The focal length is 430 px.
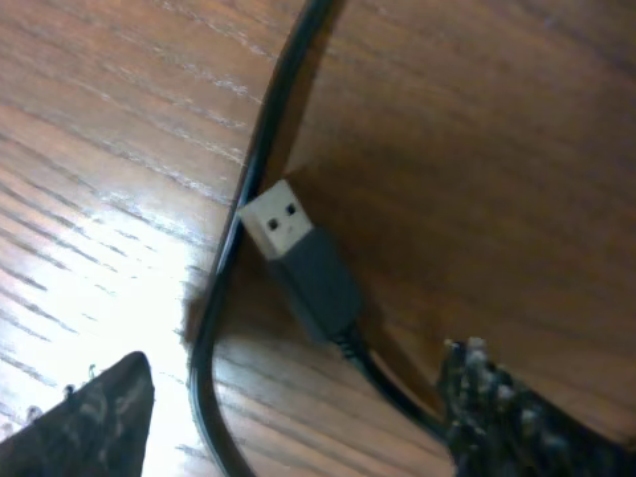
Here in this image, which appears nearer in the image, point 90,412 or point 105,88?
point 90,412

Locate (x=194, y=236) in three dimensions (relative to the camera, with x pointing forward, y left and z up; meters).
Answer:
(0.101, 0.030, 0.000)

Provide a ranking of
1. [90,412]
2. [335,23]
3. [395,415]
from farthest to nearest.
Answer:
[395,415] → [335,23] → [90,412]

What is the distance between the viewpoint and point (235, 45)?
0.297 ft

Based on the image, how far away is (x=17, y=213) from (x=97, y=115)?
0.108 feet

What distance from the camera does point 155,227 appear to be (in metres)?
0.101

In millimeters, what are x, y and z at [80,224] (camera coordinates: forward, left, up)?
(101, 58, 3)

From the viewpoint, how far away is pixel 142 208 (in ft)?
0.327

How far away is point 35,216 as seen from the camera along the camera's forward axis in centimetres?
10.1

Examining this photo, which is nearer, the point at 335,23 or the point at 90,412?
the point at 90,412

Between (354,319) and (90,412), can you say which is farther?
(354,319)

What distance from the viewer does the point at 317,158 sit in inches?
3.78

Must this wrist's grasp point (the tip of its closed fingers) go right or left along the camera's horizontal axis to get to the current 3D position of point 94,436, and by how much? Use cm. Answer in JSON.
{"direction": "left", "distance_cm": 2.9}

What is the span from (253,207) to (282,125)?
19mm

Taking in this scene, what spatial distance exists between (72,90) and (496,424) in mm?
109

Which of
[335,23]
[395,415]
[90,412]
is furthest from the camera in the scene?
[395,415]

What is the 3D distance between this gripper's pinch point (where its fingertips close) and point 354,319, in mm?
23

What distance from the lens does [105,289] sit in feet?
0.344

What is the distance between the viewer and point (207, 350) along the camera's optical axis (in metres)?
0.107

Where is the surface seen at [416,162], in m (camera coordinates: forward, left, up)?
(0.096, -0.021, 0.017)

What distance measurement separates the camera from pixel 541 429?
6.3 cm

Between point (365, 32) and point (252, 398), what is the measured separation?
9.1cm

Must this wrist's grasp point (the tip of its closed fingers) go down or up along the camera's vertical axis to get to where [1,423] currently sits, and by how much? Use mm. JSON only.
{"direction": "down", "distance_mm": 18}

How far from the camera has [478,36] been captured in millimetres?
89

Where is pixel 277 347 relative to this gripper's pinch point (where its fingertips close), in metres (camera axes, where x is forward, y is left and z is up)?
(0.013, 0.003, 0.007)

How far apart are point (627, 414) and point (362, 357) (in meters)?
0.066

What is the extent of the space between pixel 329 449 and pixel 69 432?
0.072 m
